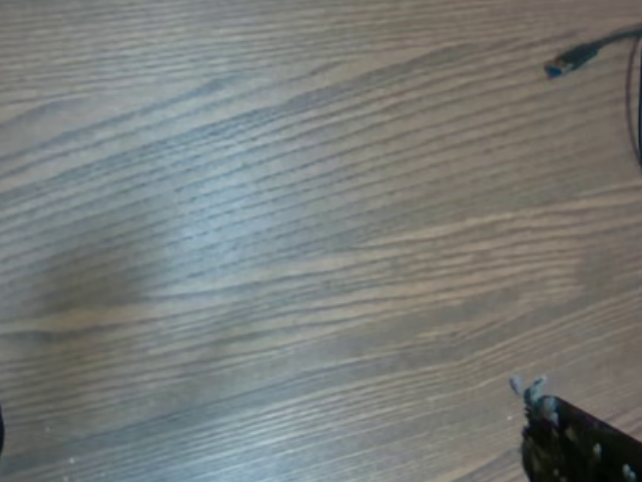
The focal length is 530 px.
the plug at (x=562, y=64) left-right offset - 21.0 centimeters to the right
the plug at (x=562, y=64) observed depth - 38.5 centimeters
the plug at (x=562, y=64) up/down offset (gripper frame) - 1.0 centimeters up
